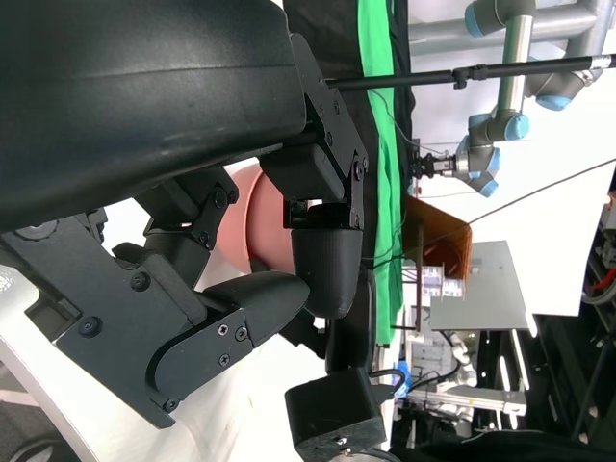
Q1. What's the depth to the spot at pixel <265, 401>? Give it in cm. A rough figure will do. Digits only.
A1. 48

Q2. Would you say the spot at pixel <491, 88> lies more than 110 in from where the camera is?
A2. no

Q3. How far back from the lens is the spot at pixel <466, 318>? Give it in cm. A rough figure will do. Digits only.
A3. 144

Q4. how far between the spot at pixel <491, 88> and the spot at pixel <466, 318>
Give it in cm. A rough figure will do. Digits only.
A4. 106

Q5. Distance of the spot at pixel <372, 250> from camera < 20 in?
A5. no

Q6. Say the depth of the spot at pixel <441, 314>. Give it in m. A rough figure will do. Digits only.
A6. 1.49

